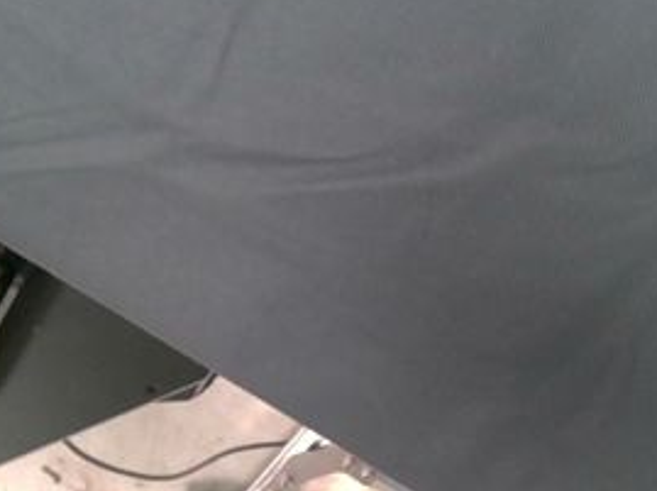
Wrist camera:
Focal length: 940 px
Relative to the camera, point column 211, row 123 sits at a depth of 12 in.
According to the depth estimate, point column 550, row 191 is 12 in from the camera.
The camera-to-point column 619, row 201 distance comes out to 12 in.
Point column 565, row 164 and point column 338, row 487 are 46 in apart.
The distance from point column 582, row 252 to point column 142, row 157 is 6 in.
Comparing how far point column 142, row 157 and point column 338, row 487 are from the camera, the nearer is point column 142, row 157.
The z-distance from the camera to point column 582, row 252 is 12 in.
